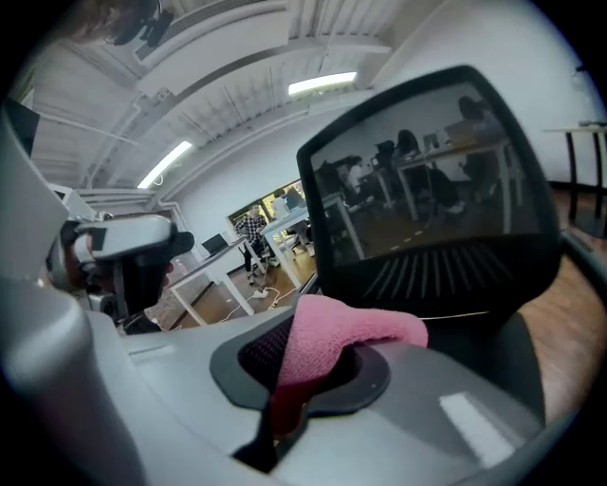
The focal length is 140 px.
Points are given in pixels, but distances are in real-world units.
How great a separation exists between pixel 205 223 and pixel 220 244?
1.733 meters

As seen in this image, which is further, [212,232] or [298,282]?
[212,232]

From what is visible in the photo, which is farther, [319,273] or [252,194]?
[252,194]

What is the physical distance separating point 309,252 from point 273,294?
0.859 meters

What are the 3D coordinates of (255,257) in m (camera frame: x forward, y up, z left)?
(2.436, -0.326, 0.840)

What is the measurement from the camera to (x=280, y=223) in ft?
3.857

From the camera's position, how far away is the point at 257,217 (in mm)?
2664

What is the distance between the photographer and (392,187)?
227mm

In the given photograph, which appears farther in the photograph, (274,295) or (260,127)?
(260,127)

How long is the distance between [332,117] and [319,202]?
3.957m

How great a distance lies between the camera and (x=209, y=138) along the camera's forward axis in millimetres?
2281

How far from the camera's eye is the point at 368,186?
25.6 centimetres

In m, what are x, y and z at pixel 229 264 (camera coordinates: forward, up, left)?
(3.492, -0.662, 1.954)

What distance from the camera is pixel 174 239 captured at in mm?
141

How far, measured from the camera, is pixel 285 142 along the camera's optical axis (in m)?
2.942

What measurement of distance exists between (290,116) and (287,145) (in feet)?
2.682

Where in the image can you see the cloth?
[332,337]

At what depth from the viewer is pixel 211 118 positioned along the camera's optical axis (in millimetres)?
1820
